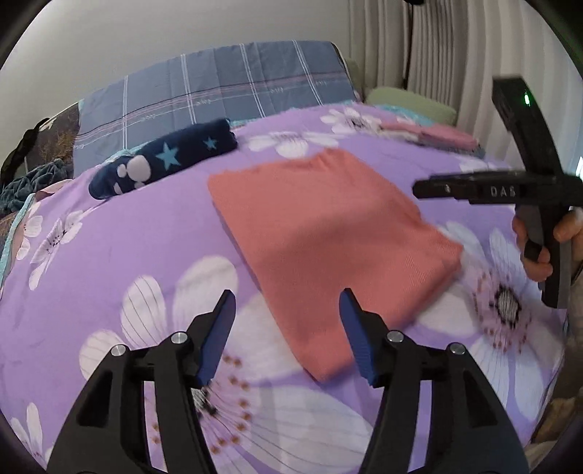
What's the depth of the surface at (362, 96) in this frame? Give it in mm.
1174
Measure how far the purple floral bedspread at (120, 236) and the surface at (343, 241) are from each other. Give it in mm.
296
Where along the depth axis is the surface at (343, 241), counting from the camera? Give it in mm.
201
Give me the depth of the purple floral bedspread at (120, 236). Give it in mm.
256
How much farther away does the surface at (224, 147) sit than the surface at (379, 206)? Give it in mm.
196
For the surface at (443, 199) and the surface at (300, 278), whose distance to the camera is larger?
surface at (443, 199)
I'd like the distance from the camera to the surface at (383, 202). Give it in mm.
233
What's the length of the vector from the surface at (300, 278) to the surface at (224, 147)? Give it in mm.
359
